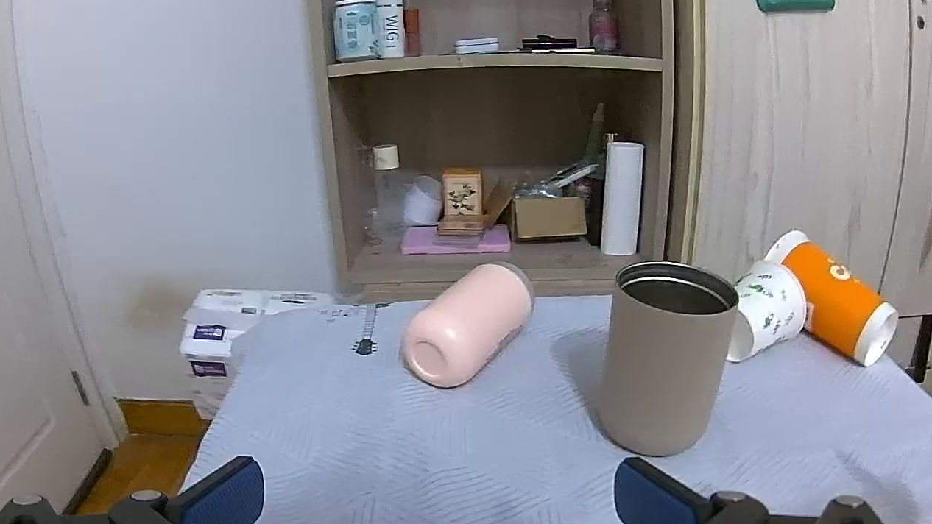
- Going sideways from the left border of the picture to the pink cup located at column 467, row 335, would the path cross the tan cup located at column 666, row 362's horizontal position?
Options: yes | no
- no
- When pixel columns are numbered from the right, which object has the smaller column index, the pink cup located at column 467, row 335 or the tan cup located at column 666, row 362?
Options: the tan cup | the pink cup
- the tan cup
